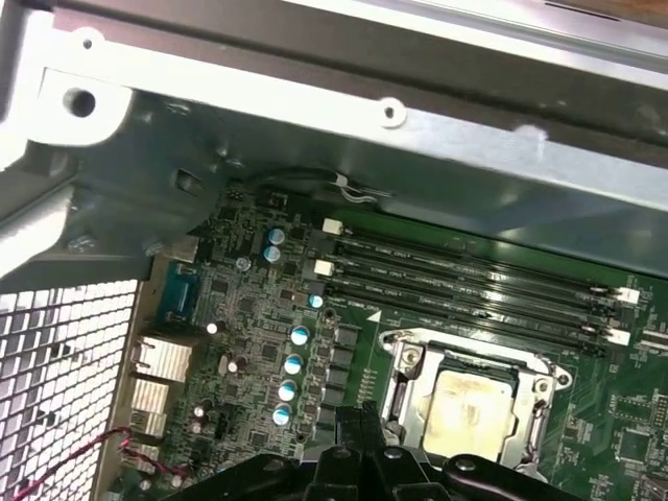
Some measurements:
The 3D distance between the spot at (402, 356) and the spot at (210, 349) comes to 4 in.
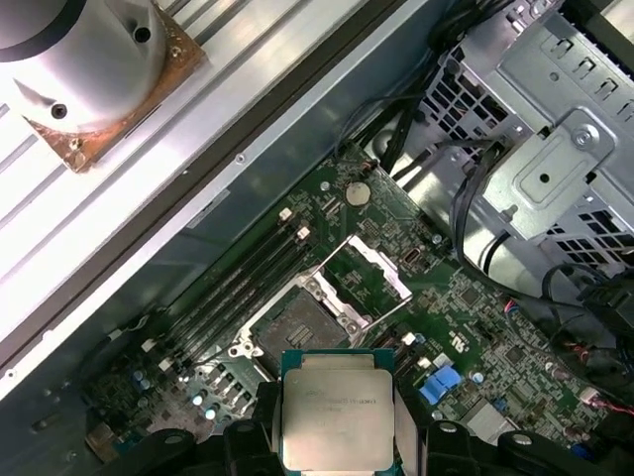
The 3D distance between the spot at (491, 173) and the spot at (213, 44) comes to 11 in.
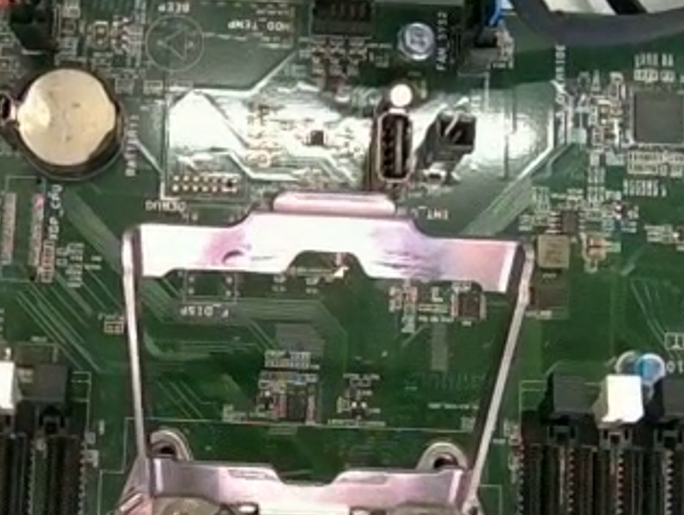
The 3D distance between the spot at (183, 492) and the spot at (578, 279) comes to 4 in.
